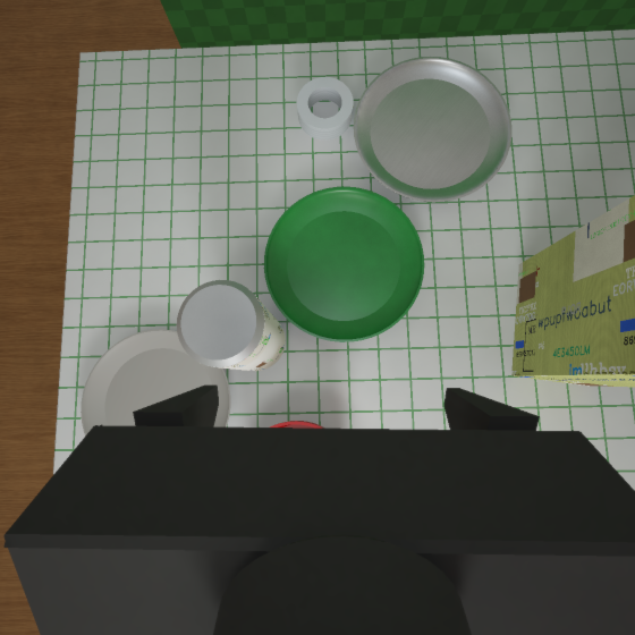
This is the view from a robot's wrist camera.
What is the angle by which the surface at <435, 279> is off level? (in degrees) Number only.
0
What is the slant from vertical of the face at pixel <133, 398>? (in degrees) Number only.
90
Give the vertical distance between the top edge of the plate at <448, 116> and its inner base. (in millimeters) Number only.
9
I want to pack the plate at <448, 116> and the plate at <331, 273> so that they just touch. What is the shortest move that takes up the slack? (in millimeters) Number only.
9
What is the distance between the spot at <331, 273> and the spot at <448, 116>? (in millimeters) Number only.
192
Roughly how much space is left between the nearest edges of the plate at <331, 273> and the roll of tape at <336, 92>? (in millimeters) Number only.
55
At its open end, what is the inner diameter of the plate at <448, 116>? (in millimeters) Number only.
144
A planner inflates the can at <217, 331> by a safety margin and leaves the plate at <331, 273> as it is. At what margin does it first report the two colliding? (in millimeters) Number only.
7
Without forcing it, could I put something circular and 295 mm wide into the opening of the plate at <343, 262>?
Nope.
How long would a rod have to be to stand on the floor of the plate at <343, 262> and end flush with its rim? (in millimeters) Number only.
9
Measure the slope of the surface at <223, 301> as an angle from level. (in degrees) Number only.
0
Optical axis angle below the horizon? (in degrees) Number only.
82
